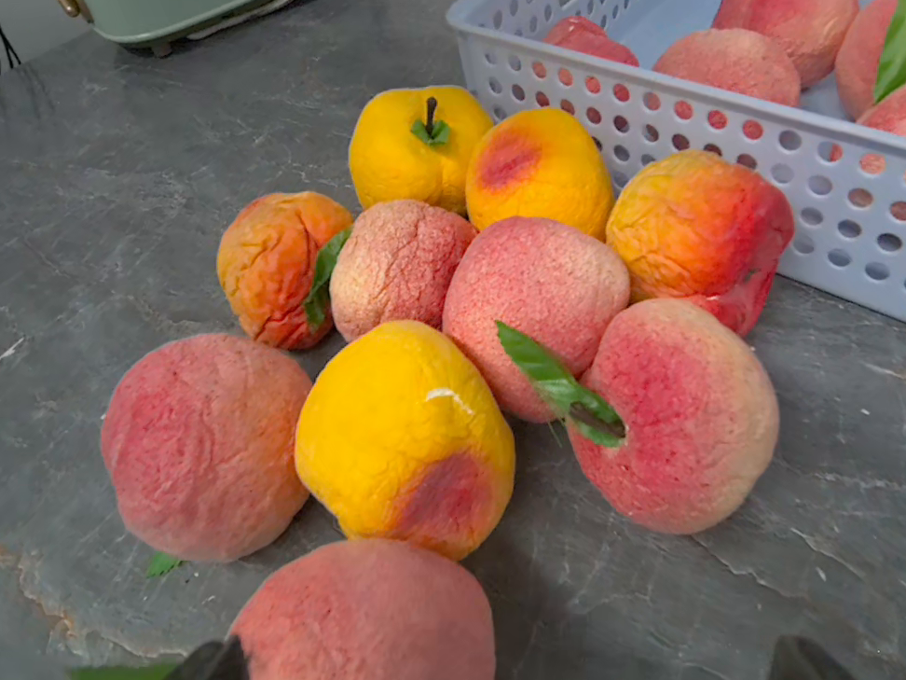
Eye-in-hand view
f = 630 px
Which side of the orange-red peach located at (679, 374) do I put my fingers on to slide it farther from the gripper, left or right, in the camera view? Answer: left
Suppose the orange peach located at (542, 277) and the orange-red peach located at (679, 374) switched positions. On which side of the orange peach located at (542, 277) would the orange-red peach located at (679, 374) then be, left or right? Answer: left
